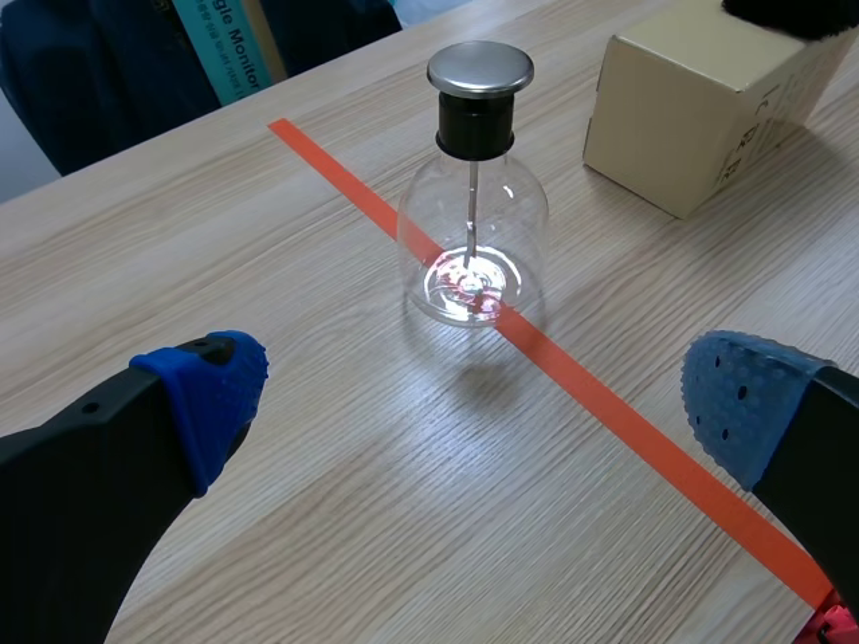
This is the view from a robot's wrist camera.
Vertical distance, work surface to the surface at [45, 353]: 0 mm.
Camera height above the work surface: 276 mm.
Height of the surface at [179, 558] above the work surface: 0 mm.
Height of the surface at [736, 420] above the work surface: 189 mm.
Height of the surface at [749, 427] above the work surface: 191 mm.
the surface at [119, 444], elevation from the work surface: 210 mm.
